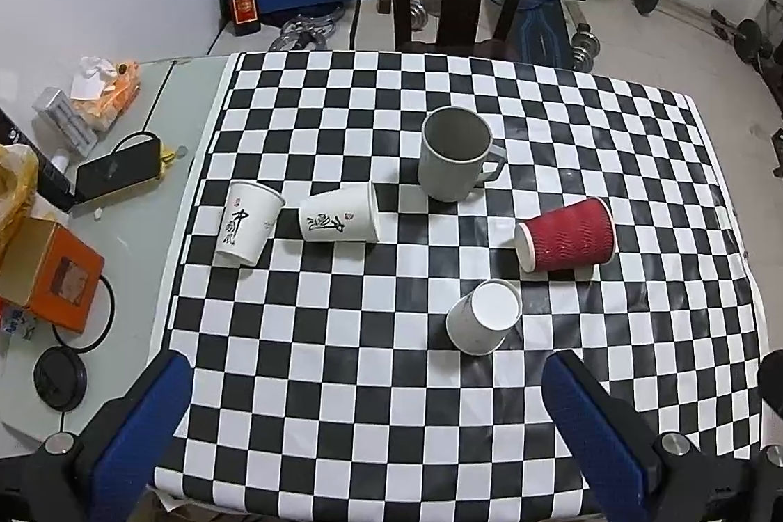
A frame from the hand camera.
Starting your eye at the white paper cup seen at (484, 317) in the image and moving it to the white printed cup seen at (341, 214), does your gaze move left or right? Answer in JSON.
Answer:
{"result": "left"}
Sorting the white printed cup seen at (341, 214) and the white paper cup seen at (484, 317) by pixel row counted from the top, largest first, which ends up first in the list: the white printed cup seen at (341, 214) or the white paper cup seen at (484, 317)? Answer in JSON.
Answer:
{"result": "the white paper cup"}
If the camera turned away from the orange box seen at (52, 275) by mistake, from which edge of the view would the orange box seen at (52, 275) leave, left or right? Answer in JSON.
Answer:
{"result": "left"}
